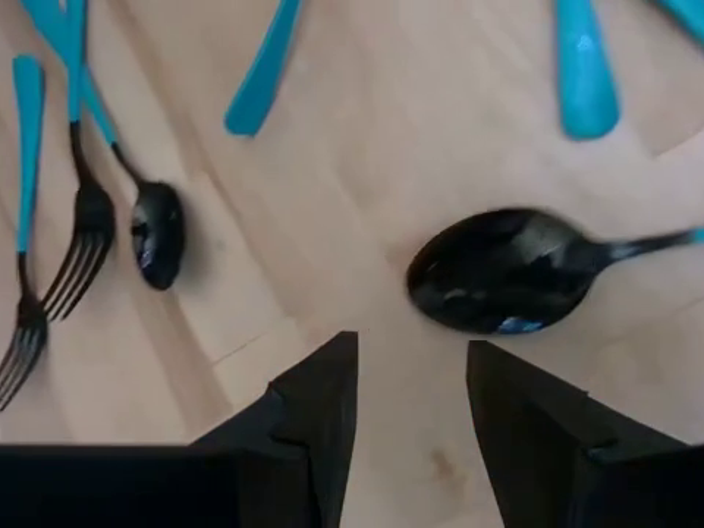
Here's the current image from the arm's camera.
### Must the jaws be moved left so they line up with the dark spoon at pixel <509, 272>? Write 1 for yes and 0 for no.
0

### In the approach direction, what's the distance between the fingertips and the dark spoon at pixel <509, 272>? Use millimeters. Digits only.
46

